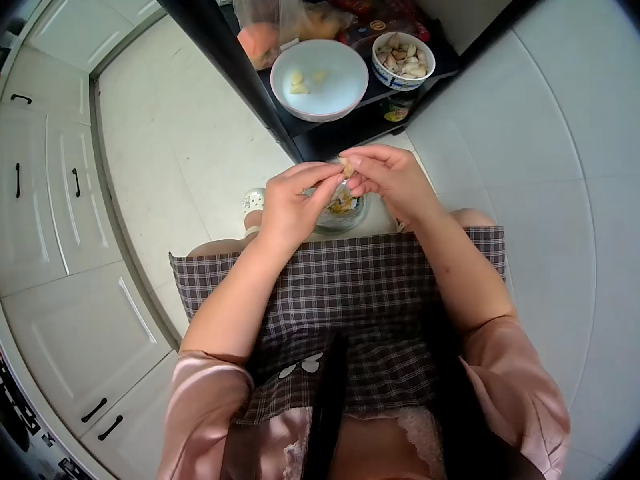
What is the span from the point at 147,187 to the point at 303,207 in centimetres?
90.0

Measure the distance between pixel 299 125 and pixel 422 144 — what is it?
1.737ft

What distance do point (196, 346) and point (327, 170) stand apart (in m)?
0.29

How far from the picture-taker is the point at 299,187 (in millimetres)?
264

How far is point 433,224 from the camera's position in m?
0.26

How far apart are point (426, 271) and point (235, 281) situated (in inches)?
11.53

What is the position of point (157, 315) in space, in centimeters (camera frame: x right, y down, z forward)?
(-67.9, 32.1, 83.1)

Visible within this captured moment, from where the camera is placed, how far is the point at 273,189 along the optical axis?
10.36 inches

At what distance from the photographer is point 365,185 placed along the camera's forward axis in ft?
1.02

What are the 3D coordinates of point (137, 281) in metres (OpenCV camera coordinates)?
(-0.748, 0.179, 0.798)

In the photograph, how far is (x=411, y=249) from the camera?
1.231 feet

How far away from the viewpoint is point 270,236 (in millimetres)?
279

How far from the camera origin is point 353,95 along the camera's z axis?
0.32m

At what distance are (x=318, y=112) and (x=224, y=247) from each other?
0.920 feet

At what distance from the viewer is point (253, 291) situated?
0.29 metres

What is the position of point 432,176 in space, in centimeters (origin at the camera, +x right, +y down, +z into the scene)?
(38.6, -21.5, 76.1)

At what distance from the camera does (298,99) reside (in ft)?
1.05
